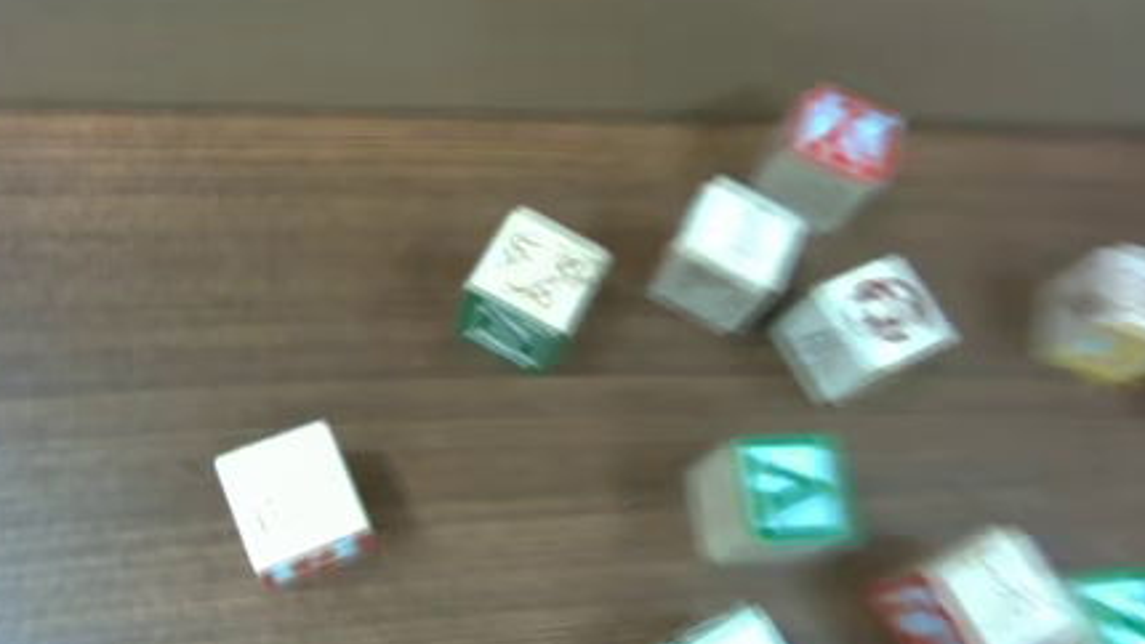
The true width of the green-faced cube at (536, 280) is 0.032 metres.
